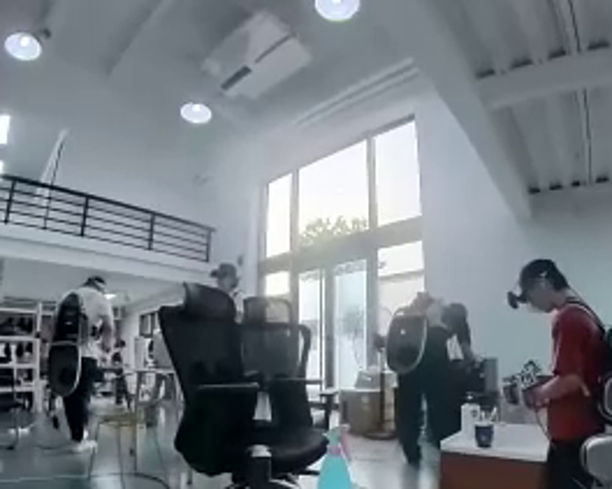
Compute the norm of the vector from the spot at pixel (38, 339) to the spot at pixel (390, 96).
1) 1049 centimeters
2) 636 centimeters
2) 636 centimeters
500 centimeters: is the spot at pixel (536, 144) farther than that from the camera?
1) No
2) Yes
1) No
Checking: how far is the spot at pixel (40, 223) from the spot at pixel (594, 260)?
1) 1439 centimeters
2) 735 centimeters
2) 735 centimeters
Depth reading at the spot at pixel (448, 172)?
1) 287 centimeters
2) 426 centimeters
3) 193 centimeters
2) 426 centimeters
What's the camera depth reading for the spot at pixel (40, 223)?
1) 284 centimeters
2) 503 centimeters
2) 503 centimeters
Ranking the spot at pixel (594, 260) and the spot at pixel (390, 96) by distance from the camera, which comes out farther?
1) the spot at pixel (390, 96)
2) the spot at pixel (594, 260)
1) the spot at pixel (390, 96)
